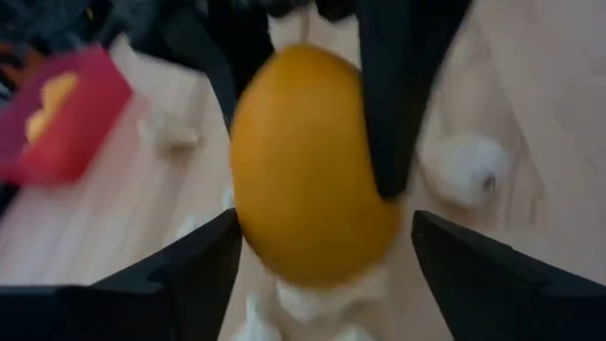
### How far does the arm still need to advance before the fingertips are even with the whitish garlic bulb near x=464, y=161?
Approximately 81mm.

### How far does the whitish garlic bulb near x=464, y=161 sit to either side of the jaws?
87mm to the right.

